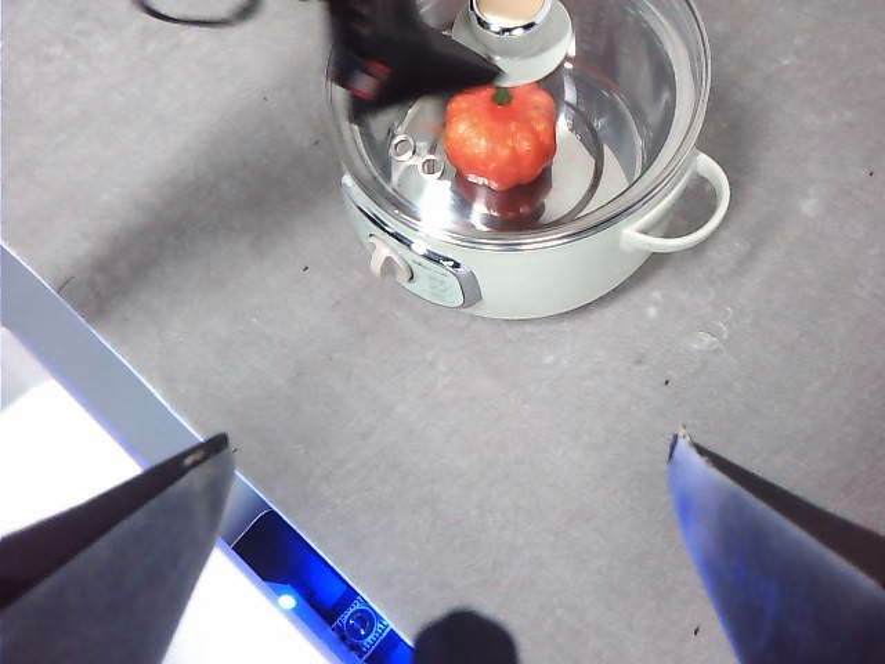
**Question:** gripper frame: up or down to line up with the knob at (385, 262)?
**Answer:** Down

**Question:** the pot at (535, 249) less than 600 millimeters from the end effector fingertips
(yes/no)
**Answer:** Yes

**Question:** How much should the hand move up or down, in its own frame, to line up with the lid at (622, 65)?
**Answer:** Up: 87 millimeters

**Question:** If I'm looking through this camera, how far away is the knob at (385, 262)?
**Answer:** Approx. 409 millimeters

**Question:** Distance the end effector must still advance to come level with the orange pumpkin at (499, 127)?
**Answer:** Approx. 322 millimeters

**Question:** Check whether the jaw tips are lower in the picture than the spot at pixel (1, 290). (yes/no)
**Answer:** Yes

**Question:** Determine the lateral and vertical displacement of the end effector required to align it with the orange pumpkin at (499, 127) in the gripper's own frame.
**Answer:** Right: 32 millimeters; up: 47 millimeters

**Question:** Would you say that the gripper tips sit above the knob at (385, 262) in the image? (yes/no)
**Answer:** No

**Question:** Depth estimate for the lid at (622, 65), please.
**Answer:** Approx. 446 millimeters

